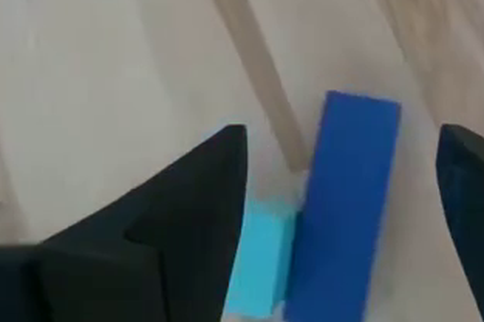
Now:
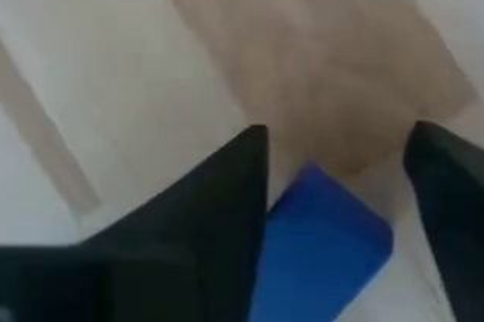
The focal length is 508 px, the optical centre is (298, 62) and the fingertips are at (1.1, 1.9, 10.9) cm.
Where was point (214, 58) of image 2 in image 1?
[418, 79]
